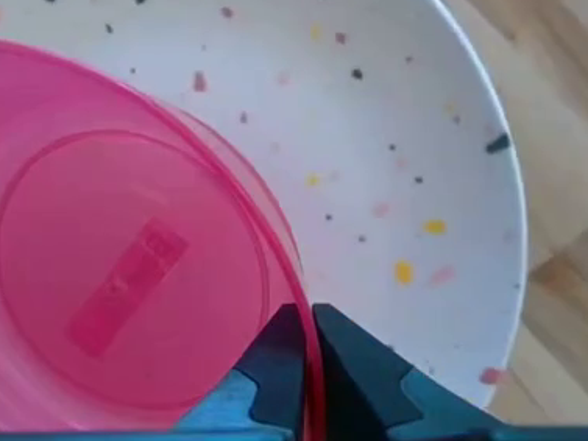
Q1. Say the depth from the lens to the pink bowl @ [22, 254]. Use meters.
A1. 0.135 m or so.

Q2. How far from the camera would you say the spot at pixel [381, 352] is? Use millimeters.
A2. The spot at pixel [381, 352] sits about 81 mm away.

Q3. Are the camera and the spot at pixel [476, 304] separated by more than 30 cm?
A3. No

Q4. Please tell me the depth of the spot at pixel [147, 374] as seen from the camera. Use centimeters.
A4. It's 13.5 cm away.

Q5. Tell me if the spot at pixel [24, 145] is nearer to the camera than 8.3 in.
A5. Yes

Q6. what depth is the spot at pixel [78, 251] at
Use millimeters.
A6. Somewhere near 134 mm.

